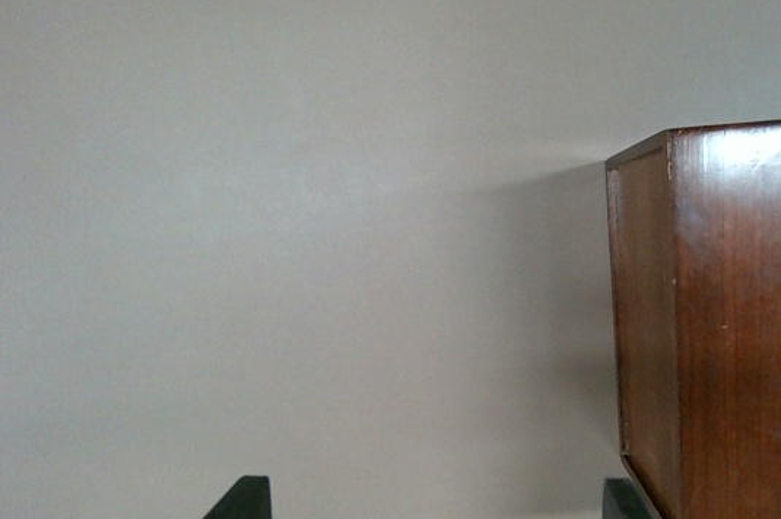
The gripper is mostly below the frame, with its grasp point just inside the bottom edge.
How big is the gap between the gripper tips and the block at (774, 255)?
About 0.363 meters straight-line.
